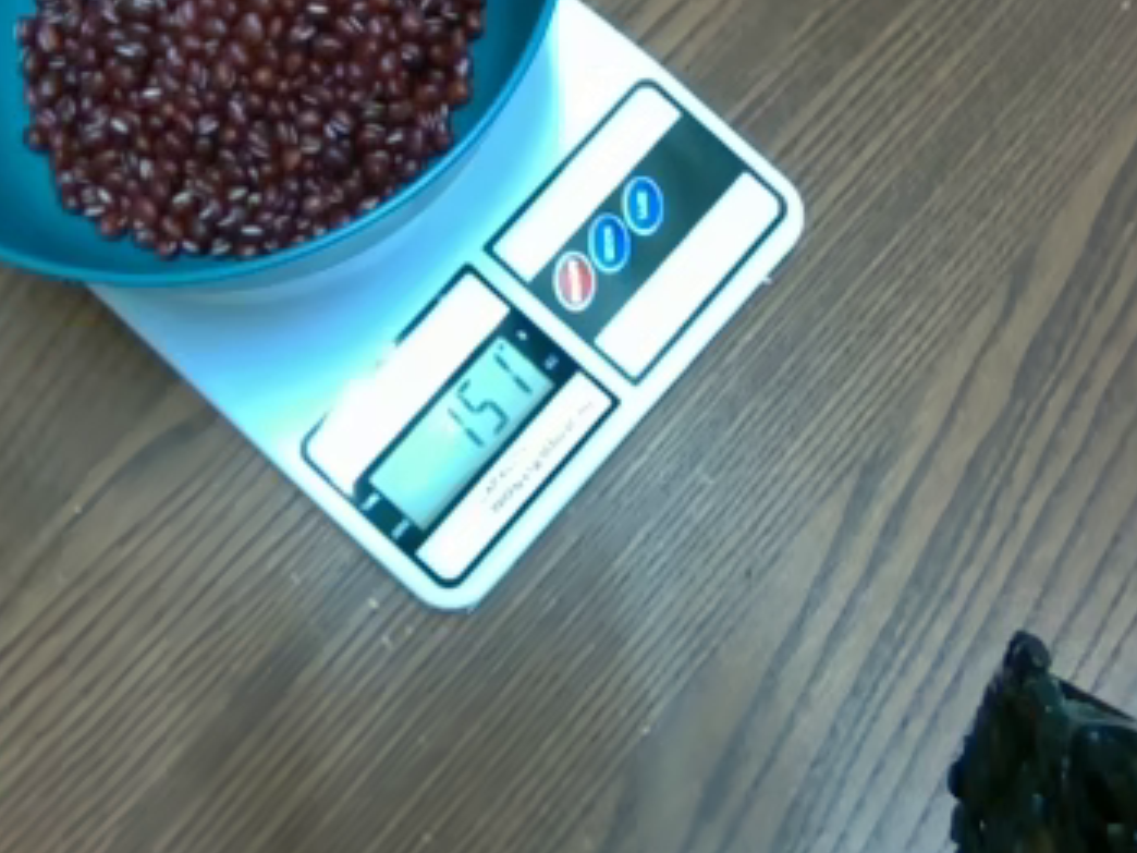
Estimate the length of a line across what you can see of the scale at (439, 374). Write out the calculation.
Physical span ≈ 15.1 cm
Edge pixels: (274, 459), (652, 61)
Apparent span = sqrt((652 - 274)^2 + (459 - 61)^2) = 549 px
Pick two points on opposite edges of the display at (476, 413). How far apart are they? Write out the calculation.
Physical span ≈ 5.2 cm
Edge pixels: (396, 504), (527, 358)
Apparent span = sqrt((527 - 396)^2 + (504 - 358)^2) = 196 px
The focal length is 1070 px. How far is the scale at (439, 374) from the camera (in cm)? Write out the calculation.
Depth = focal length * physical span / apparent span = 1070 * 15.1 / 549 = 29.4 cm
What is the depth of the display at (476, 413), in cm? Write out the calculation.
Depth = focal length * physical span / apparent span = 1070 * 5.2 / 196 = 28.4 cm
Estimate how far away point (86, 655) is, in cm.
28.8
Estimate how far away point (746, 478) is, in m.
0.294
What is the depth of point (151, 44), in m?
0.265
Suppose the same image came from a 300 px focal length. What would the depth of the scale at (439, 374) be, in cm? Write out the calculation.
Depth = focal length * physical span / apparent span = 300 * 15.1 / 549 = 8.3 cm
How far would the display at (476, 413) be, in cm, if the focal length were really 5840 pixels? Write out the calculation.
Depth = focal length * physical span / apparent span = 5840 * 5.2 / 196 = 154.9 cm
